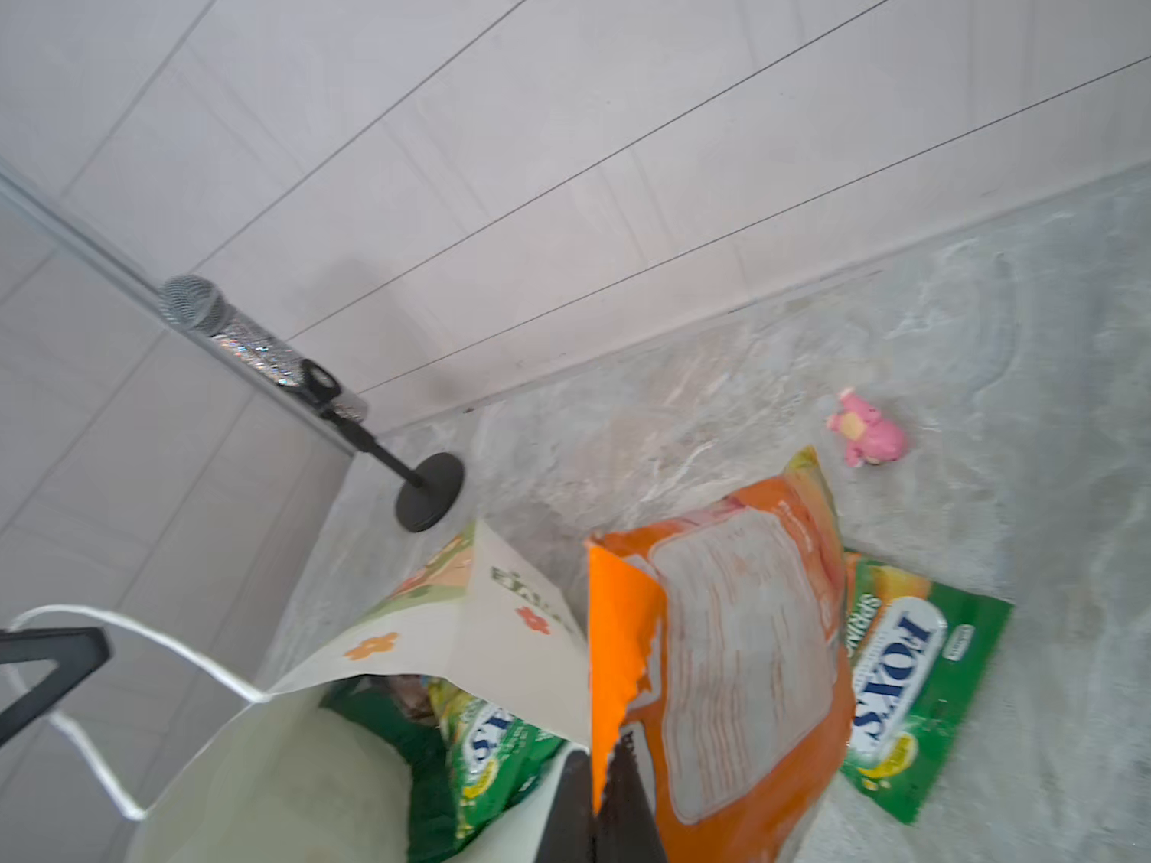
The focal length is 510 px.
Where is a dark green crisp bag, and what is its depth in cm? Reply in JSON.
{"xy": [922, 628], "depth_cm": 34.1}
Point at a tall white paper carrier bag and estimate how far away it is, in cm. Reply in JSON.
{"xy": [279, 822], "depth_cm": 32.9}
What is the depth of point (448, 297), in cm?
66.7
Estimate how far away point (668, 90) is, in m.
0.458
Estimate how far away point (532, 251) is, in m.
0.597
